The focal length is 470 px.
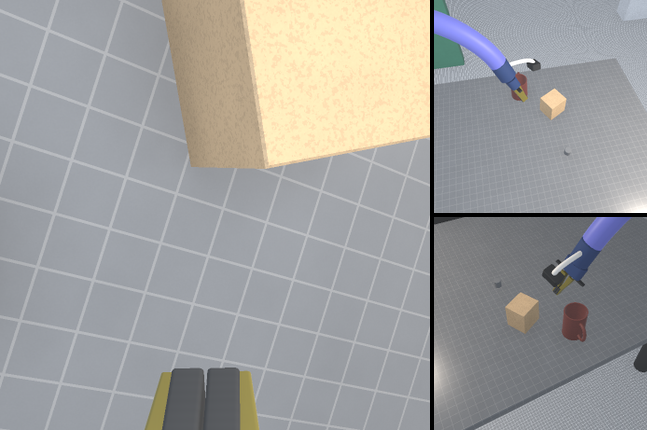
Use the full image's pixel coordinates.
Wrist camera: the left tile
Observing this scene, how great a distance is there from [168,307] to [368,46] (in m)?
0.135

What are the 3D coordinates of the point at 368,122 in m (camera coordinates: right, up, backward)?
(0.045, 0.027, -0.135)

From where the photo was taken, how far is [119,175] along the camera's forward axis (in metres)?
0.199

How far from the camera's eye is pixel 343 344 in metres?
0.240

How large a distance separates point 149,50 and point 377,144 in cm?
10.7

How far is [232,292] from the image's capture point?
219 mm

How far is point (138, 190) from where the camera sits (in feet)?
0.662

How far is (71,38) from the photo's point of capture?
188mm

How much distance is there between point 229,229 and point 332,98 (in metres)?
0.097

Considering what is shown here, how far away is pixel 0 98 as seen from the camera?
0.601 ft

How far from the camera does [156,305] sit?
20.9 cm

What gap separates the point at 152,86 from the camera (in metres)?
0.199

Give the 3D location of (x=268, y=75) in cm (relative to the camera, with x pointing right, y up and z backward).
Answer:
(1.4, 3.7, -12.5)

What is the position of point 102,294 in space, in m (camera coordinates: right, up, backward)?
(-0.047, -0.033, -0.202)

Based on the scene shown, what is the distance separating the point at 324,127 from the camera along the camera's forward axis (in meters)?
0.131
